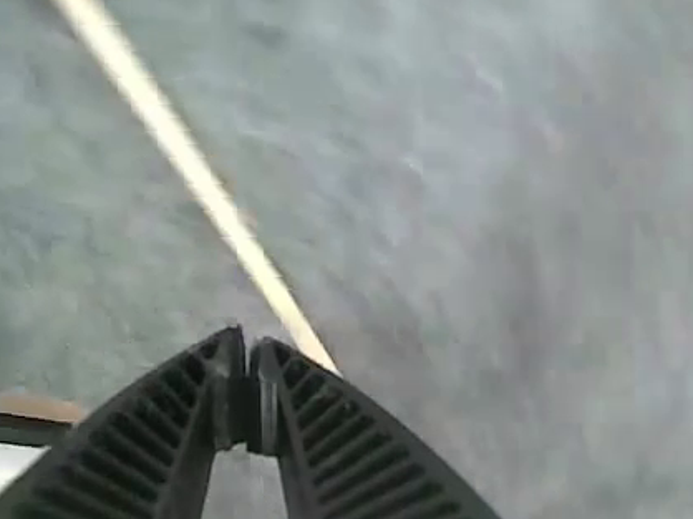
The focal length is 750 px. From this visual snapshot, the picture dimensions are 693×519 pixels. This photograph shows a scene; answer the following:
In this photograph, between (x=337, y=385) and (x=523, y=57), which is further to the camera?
(x=523, y=57)

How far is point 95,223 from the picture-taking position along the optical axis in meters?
0.186

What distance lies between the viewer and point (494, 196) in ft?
0.683

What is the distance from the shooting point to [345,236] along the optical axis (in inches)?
7.92

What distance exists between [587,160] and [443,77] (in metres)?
0.048

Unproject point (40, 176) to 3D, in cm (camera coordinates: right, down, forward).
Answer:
(-7.5, -2.0, 18.0)

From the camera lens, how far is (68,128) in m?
0.178

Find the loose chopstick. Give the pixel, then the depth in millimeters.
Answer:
(125, 87), 178 millimeters

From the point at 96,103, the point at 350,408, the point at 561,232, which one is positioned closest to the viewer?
the point at 350,408

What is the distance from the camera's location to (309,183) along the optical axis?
19.5 cm

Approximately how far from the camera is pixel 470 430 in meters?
0.228

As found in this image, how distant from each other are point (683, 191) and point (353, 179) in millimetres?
96

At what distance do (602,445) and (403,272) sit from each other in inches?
3.46

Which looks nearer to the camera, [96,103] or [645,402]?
[96,103]

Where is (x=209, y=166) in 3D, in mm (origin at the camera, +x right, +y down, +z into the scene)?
(-35, -24, 188)

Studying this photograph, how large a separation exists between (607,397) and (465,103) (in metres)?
0.102

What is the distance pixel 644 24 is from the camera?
204 mm

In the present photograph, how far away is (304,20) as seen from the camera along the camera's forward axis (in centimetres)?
18.3
